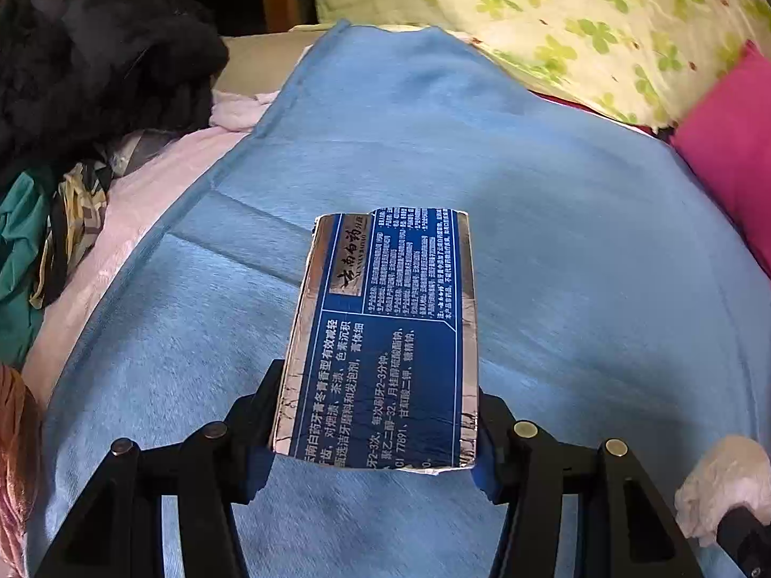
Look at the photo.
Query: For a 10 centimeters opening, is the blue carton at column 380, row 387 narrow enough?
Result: Yes.
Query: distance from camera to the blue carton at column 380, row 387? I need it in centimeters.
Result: The blue carton at column 380, row 387 is at a depth of 8.6 centimeters.
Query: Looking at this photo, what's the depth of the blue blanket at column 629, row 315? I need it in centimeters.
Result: The blue blanket at column 629, row 315 has a depth from the camera of 16.8 centimeters.
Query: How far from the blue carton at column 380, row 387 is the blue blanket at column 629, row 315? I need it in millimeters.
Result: The estimated distance from the blue carton at column 380, row 387 to the blue blanket at column 629, row 315 is 192 millimeters.
